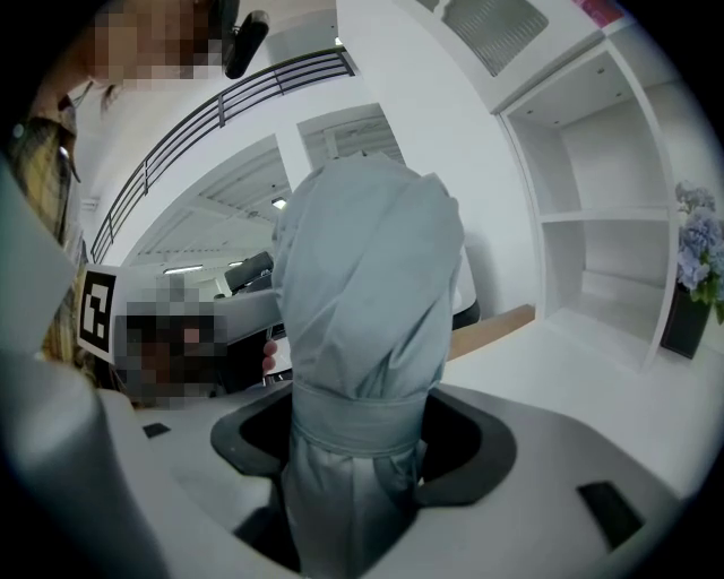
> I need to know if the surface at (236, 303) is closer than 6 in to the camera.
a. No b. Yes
b.
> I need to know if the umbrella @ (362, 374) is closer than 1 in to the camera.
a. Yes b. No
b.
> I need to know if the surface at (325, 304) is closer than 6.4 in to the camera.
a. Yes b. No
a.
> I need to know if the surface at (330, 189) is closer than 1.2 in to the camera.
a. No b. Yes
a.
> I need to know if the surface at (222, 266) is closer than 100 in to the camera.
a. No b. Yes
a.
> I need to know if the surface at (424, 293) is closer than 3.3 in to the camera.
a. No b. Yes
b.
